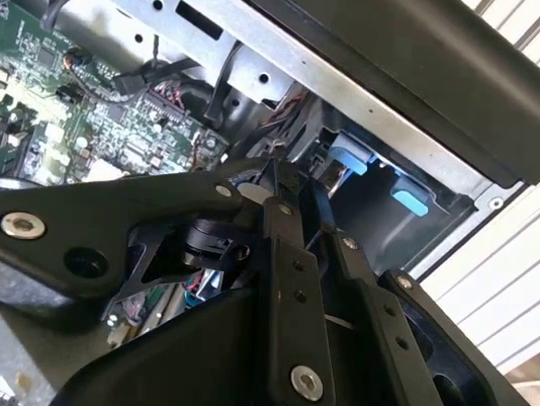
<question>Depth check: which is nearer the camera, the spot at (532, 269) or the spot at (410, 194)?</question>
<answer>Pretty sure it's the spot at (410, 194).</answer>
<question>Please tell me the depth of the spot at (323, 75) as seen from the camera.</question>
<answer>Estimated at 133 mm.</answer>
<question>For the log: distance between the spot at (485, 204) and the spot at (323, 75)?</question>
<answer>roughly 79 mm</answer>
